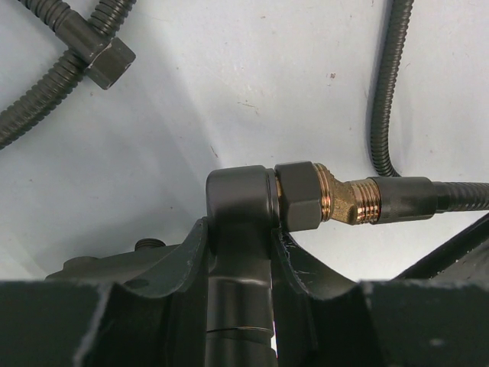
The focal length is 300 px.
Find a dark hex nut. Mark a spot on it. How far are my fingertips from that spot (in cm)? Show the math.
Where the fingertips would meet: at (243, 221), depth ≈ 14.9 cm
Dark hex nut: at (298, 177), depth ≈ 12.3 cm
Forward = object depth − fingertip depth = 12.3 − 14.9 = -2.6 cm
Right of the fingertips ≈ 2.3 cm
Down from the fingertips ≈ -2.1 cm
Total distance = √(forward² + right² + down²) = √((-2.6)² + 2.3² + (-2.1)²) = 4.1 cm
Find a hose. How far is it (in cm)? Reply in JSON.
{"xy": [56, 84], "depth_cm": 14.8}
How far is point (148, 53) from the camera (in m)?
0.17
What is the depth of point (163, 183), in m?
0.20
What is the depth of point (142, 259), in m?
0.17
